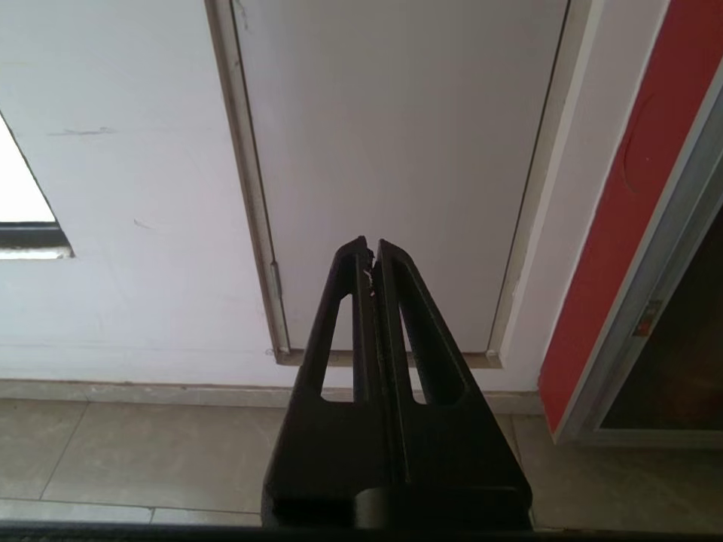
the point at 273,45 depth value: 31 inches.
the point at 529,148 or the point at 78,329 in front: The point at 529,148.
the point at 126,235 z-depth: 39 inches.
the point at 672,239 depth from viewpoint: 30 inches.
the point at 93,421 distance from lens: 52 inches.
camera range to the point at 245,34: 31 inches.
